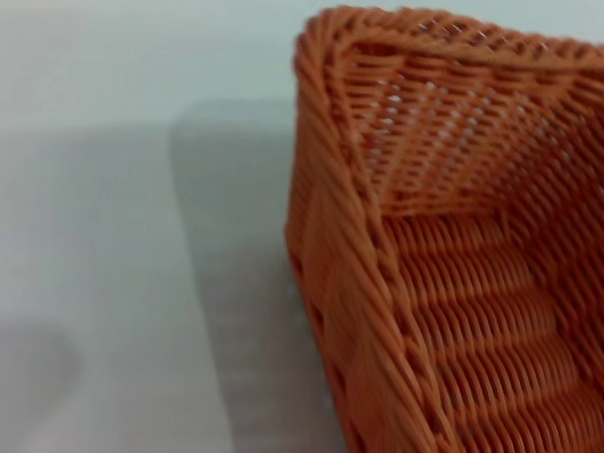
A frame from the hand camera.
The spot at pixel (157, 251) has a depth from the camera of 28 cm.
The spot at pixel (274, 279) sits 29 cm from the camera.
For the spot at pixel (283, 23) versus the spot at pixel (59, 5), the deeper object is the spot at pixel (283, 23).
Between the spot at pixel (59, 5) and the spot at pixel (274, 279), the distance is 17 cm.
From the look of it, the spot at pixel (598, 228) is 32 cm from the camera.
Along the camera's viewing axis, the spot at pixel (498, 368) is 31 cm out.
The spot at pixel (562, 354) lies at roughly 33 cm from the camera.
